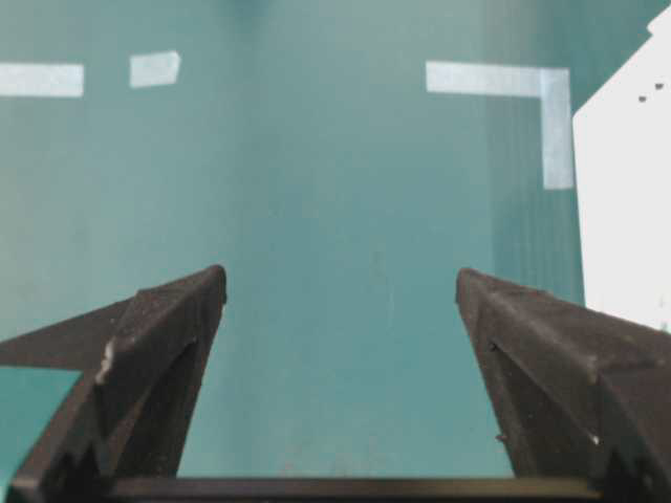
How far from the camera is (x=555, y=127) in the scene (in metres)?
0.401

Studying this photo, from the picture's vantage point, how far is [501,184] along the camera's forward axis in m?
0.393

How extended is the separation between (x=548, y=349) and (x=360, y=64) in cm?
31.3

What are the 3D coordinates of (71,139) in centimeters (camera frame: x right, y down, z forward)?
(-14.1, -6.6, 36.9)

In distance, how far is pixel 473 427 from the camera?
37.5cm

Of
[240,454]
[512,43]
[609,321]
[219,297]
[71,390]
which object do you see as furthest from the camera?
[512,43]

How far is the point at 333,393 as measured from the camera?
14.52 inches

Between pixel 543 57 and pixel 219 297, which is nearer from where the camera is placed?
pixel 219 297

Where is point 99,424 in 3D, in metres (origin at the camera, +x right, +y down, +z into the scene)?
(-0.030, 0.021, 0.087)

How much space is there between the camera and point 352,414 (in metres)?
0.369

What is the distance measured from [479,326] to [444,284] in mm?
243

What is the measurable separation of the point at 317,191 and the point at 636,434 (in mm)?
308

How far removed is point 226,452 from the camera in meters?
0.359

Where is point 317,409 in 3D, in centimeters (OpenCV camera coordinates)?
(-0.8, 8.0, 36.7)

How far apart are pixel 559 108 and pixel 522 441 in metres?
0.323

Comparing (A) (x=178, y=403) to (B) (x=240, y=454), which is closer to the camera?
(A) (x=178, y=403)

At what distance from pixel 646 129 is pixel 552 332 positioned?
347 mm

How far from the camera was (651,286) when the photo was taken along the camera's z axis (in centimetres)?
39.3

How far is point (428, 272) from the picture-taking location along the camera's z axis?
0.382 meters

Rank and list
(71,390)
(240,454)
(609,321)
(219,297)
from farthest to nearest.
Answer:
(240,454), (219,297), (609,321), (71,390)

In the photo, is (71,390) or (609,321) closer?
(71,390)

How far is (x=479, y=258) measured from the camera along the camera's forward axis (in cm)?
38.7

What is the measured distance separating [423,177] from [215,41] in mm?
140
